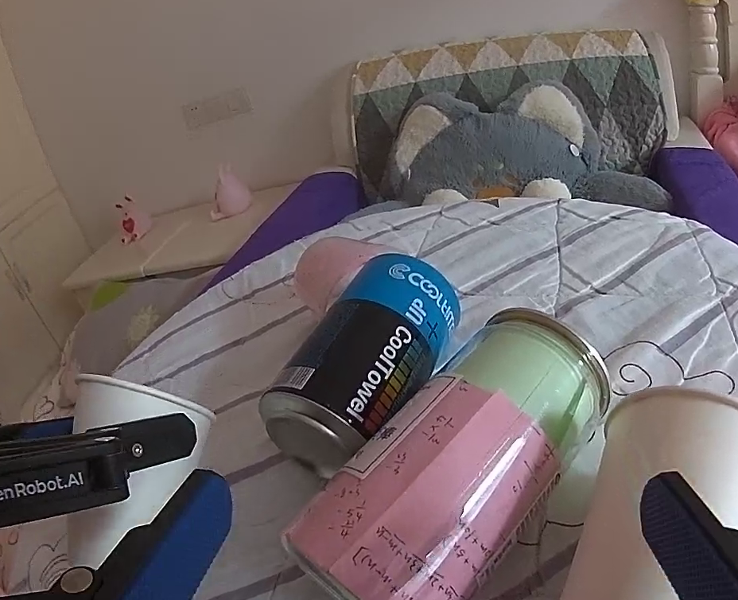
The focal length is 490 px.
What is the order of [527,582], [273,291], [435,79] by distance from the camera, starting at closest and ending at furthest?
[527,582]
[273,291]
[435,79]

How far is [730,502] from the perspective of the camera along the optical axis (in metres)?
0.104

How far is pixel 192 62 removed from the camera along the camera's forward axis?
1.273 m

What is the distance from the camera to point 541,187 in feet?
2.620

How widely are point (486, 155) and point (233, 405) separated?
699mm

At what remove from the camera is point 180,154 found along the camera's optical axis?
4.857 ft

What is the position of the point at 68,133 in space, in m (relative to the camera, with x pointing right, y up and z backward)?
(-1.168, 0.650, -1.554)

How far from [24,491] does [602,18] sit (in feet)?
3.986

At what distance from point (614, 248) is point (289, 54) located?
1136 millimetres

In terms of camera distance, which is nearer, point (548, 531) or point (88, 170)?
point (548, 531)

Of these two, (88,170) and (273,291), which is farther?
(88,170)

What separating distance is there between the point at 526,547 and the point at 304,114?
4.235ft

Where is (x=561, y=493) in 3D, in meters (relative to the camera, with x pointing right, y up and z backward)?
(0.081, -0.083, -0.187)

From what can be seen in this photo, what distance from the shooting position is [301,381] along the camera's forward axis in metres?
0.207

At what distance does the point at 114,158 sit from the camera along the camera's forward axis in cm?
156.7

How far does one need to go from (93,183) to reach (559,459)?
1965 millimetres

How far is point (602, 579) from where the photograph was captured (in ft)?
0.358

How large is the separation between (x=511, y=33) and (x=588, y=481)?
3.579 feet

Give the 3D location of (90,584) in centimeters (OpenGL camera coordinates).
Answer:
(-5.0, -4.7, -6.4)

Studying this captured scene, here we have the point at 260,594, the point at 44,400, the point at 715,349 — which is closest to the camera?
the point at 260,594

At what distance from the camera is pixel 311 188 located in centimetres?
101.4

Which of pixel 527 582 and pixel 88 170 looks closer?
pixel 527 582

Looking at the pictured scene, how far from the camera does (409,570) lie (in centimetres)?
13.1
